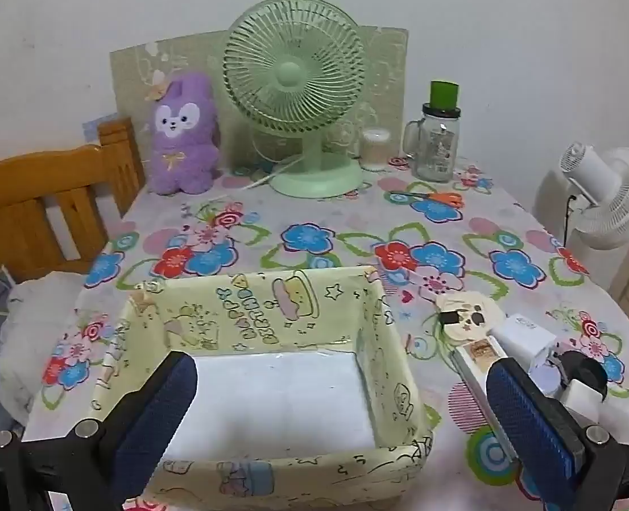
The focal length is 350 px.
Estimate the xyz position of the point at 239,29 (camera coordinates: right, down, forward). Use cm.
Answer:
(-10.7, -30.4, 39.5)

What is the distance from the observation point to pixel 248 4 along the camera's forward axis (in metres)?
0.51

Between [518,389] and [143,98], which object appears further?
[143,98]

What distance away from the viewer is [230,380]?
28.5 centimetres

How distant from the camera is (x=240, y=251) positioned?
1.487 ft

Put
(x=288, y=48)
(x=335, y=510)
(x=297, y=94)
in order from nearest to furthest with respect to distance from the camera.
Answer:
(x=335, y=510), (x=288, y=48), (x=297, y=94)

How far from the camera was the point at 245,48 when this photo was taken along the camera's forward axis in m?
0.41

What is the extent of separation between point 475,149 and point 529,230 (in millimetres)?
332

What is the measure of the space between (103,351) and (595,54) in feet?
3.86

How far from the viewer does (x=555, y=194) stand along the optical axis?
82.8 centimetres

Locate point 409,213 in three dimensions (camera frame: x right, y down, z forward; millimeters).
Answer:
(145, -65, 521)

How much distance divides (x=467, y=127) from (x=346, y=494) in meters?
0.76

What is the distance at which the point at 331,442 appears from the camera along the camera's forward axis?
0.24m

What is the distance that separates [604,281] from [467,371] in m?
1.35

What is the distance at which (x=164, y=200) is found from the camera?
58.9cm

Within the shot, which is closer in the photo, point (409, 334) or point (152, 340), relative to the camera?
point (152, 340)

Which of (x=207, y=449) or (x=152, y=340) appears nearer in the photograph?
(x=207, y=449)

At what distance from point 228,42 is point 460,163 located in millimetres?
536

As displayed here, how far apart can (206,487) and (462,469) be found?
7.34 inches

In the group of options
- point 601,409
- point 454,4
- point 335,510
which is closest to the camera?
point 335,510

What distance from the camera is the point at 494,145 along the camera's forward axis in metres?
0.73

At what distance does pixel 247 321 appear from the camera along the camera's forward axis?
0.28 m

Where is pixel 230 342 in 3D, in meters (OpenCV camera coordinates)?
(-0.074, 0.076, 0.294)
